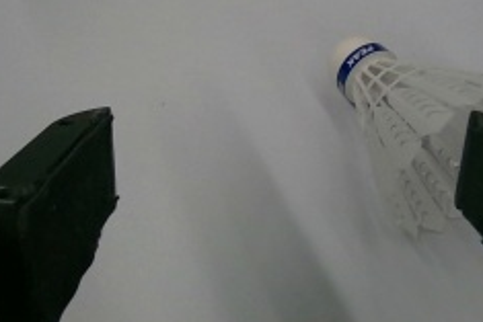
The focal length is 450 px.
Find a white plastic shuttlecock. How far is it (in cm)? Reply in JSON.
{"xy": [414, 101], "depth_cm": 13.9}
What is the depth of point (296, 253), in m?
0.163
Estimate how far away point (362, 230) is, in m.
0.165
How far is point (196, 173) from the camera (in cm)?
18.5
